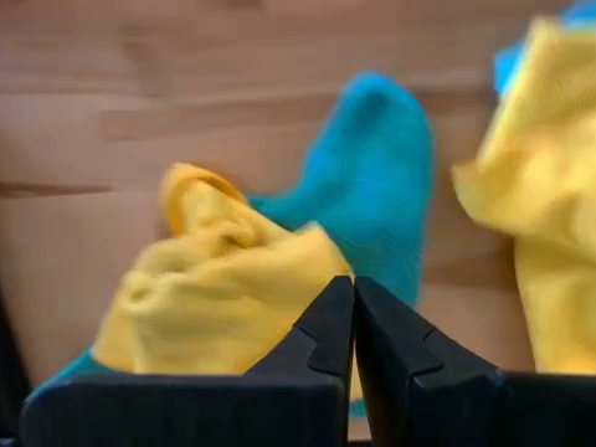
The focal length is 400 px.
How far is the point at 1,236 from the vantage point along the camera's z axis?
0.253 metres

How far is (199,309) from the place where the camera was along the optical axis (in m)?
0.185

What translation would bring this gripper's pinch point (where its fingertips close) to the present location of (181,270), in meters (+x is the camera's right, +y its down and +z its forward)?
(-0.069, 0.001, 0.079)

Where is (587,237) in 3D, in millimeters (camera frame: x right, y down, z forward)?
(135, 7, 179)

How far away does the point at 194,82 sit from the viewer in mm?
217

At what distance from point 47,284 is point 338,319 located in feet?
0.810

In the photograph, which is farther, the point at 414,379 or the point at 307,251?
the point at 307,251

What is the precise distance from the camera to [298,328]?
2.93 inches

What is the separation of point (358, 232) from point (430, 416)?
157 millimetres

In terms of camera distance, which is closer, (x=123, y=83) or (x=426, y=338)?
(x=426, y=338)

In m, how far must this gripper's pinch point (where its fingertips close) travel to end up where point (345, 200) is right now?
0.104

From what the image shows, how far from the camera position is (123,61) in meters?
0.217

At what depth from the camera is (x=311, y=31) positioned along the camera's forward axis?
0.673ft

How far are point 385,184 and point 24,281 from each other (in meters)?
0.231

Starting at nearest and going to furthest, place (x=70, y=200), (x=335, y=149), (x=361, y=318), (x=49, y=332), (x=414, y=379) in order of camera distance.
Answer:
1. (x=414, y=379)
2. (x=361, y=318)
3. (x=335, y=149)
4. (x=70, y=200)
5. (x=49, y=332)

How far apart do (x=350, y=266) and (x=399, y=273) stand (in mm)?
29

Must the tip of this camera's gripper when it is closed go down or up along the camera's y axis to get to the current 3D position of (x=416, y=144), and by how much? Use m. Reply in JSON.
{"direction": "up", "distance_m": 0.060}

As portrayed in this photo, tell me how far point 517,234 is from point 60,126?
250 mm

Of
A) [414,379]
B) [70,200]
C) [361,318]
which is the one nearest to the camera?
[414,379]

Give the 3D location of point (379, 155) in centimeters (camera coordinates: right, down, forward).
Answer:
(4.2, -3.5, 20.5)

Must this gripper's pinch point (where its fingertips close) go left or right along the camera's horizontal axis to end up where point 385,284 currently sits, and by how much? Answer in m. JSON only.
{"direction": "right", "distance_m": 0.032}

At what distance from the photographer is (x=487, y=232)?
227 millimetres

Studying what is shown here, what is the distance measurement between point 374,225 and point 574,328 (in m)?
0.123

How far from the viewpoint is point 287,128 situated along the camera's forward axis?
0.220 m

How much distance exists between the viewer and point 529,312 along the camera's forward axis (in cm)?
21.4

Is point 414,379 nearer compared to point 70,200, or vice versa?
point 414,379

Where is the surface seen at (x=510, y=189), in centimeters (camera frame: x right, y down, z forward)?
(10.2, -1.6, 18.6)
